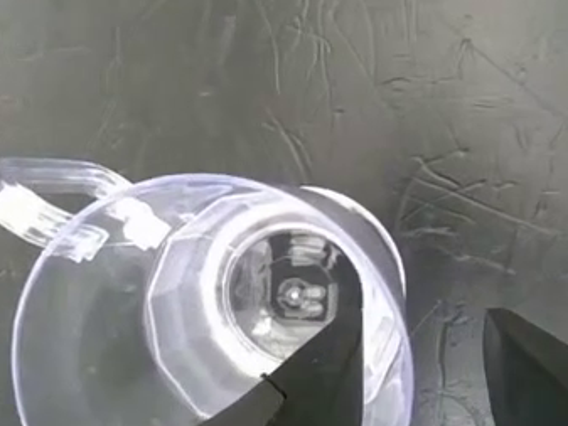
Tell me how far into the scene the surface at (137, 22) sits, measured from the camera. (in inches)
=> Roughly 7.3 inches.
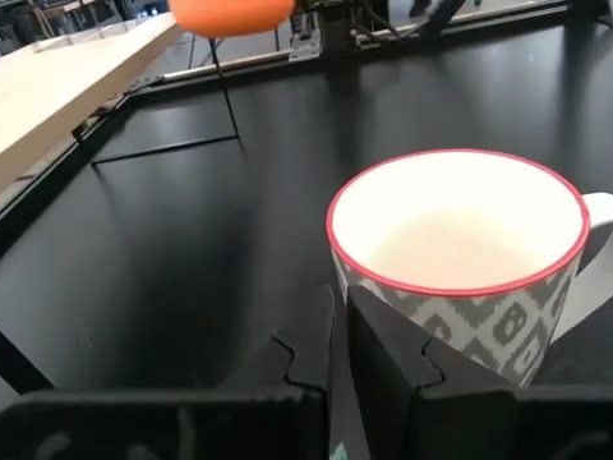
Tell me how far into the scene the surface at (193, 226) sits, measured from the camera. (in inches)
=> Roughly 14.2 inches.
